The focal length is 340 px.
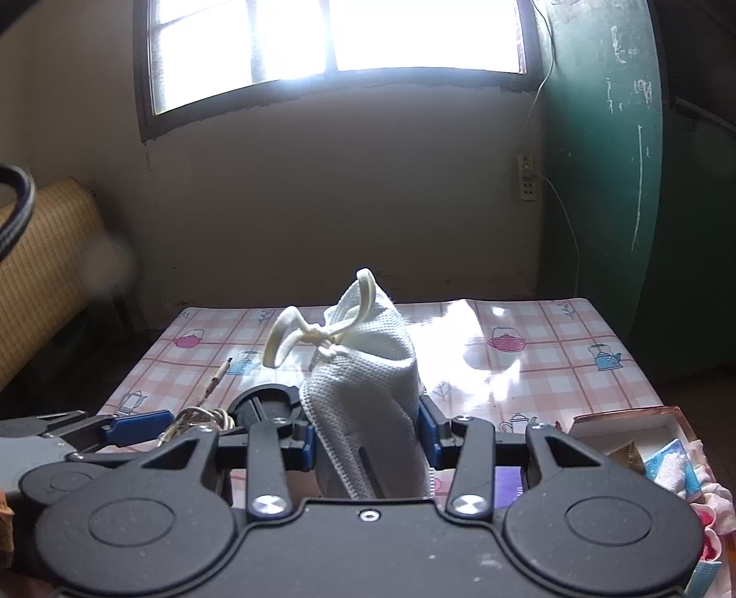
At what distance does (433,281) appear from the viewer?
1260 millimetres

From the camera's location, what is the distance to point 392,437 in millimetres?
117

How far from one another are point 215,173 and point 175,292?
534 millimetres

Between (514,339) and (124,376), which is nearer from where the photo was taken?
(514,339)

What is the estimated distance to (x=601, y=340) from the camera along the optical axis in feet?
1.594

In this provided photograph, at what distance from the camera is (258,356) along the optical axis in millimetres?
556

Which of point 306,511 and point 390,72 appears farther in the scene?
point 390,72

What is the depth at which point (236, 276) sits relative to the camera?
123.5 centimetres

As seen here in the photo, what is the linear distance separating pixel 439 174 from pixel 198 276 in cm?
98.2

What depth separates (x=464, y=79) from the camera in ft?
2.925

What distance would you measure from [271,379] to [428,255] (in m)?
0.856

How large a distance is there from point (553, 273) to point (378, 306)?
1.177 m

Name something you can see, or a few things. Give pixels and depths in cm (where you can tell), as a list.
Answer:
- woven chair (46,276)
- folded white face mask (368,368): 11.7 cm

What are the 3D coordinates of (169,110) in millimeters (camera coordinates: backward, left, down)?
(-889, 719, -760)

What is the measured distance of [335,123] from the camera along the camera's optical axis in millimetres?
969

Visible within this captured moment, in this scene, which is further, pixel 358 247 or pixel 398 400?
pixel 358 247

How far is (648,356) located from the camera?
0.703 meters

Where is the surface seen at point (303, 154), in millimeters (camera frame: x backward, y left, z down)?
(-1018, 220, -557)
